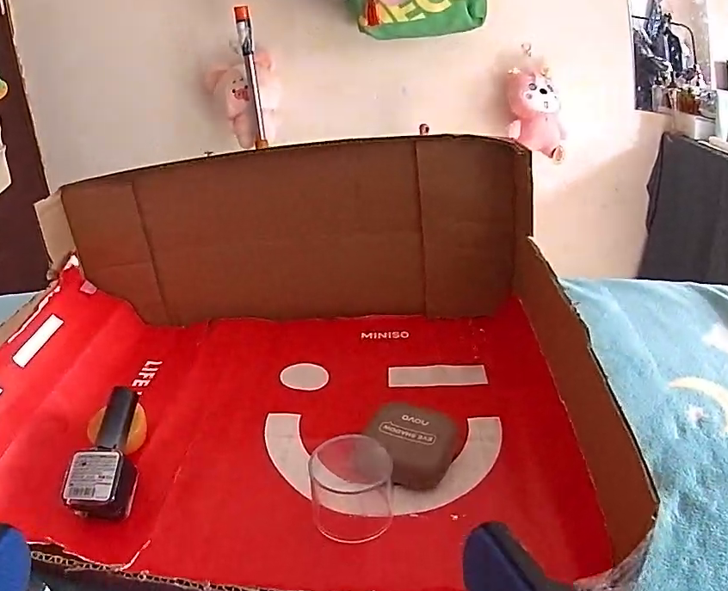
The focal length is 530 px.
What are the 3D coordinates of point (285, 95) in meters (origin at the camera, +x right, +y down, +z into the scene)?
(-0.183, -0.531, 1.310)

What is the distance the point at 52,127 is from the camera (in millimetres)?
1317

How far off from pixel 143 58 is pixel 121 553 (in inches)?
54.41

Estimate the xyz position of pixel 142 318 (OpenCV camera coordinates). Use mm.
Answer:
(-185, 17, 416)

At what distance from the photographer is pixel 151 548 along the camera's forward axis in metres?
0.211

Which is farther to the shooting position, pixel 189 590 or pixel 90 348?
pixel 90 348

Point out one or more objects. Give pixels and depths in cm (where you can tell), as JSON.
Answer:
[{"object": "clear cup", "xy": [351, 489]}, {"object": "brown eye-shadow compact", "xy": [416, 441], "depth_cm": 25.6}]

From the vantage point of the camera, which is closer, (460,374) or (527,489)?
(527,489)

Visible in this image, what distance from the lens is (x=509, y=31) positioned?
1240 mm

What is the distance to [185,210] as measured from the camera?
0.376 meters

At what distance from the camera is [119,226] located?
383 millimetres

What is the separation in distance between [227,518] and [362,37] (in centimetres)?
128.1

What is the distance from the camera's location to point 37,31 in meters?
1.183

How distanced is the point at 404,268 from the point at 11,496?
30.5cm

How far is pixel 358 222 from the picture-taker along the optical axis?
376mm

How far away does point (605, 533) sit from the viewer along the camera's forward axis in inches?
7.41

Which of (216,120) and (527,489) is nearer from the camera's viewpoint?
(527,489)

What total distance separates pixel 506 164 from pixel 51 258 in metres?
0.345
